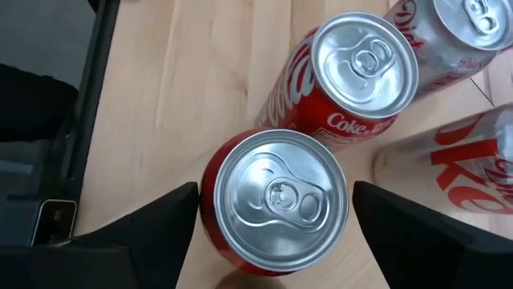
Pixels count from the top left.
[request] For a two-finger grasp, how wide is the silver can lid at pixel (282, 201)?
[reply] Something like 4.9 cm.
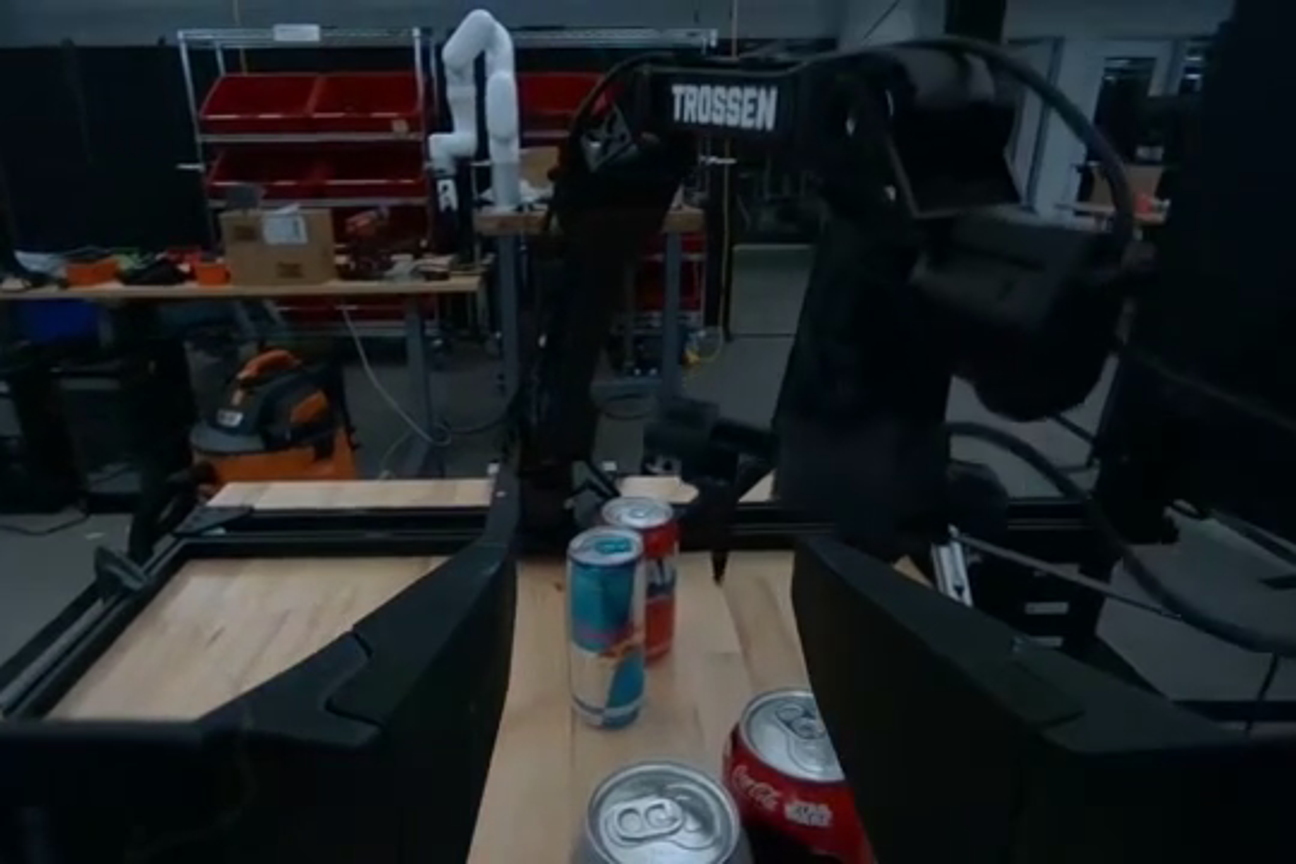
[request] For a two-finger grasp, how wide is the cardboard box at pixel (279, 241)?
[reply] Something like 24.2 cm.
